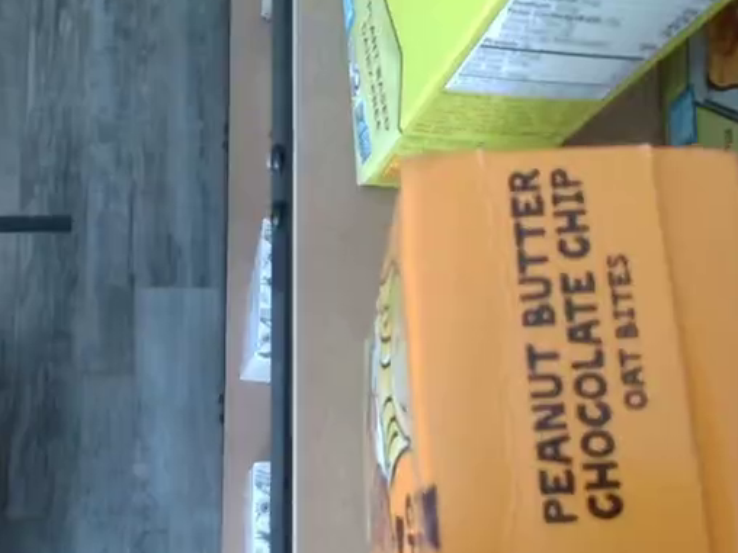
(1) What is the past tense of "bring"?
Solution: Brought
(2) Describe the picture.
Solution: Brightly coloured food boxes are seen close up on a tan shelf, with a floor visible off to the left.
(3) please estimate depth for the tan top shelf @ (331, 311)
In mm, please. Return JSON.
Solution: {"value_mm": 265}
(4) Does point (346, 122) appear deeper in the image than point (135, 521)? Return JSON.
Solution: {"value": false}
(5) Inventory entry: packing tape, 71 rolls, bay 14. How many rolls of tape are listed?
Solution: The entry lists 71 rolls of packing tape.
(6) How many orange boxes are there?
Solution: There is one orange box.
(7) how far away is point (243, 41) from the camera in this shot
In mm, please. Return JSON.
Solution: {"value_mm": 981}
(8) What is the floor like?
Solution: Grey wood-look planks
